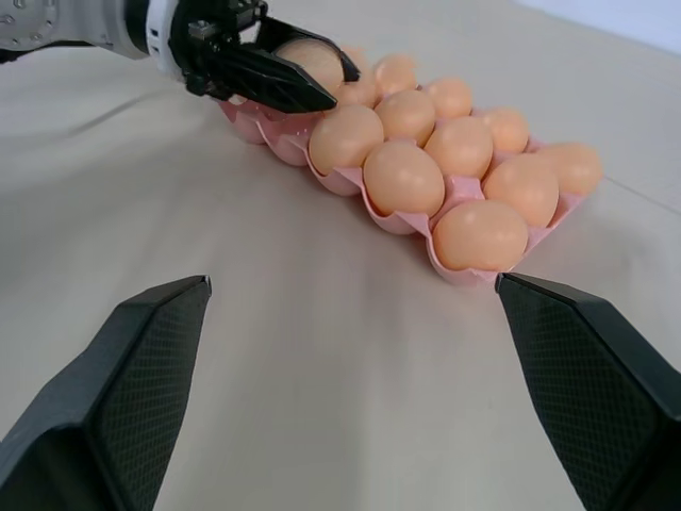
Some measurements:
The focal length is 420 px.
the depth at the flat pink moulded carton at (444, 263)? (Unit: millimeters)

Roughly 215 mm

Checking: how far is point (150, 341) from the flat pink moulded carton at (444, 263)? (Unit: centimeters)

Roughly 17.0 cm

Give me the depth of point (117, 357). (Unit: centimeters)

Roughly 6.3 cm

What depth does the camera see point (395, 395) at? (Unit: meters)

Roughly 0.187 m

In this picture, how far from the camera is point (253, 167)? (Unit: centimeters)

Roughly 30.1 cm

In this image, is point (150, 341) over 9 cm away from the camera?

No

